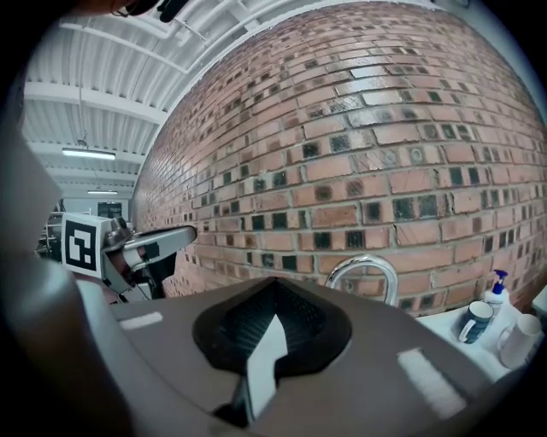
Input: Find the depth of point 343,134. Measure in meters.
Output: 0.275 m
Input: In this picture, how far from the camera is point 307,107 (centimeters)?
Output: 31.5 cm
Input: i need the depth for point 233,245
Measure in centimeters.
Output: 46.8 cm
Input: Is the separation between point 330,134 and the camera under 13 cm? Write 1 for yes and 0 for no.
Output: 0
